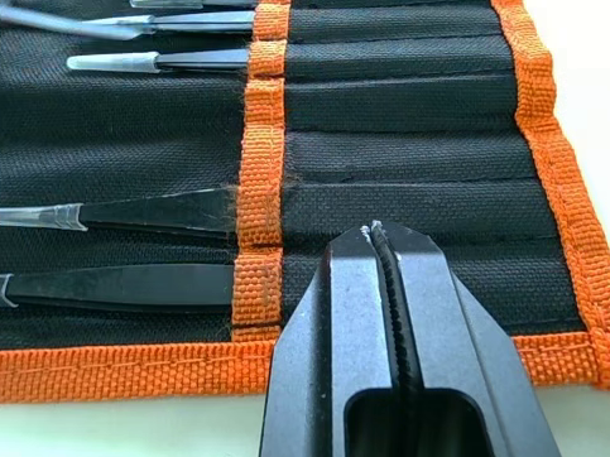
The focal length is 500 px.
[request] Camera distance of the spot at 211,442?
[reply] 3.8 inches
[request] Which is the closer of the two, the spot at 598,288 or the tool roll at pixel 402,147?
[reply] the spot at 598,288
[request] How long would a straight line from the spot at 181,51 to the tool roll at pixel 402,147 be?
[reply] 2.8 inches
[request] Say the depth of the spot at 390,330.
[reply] 2.6 inches
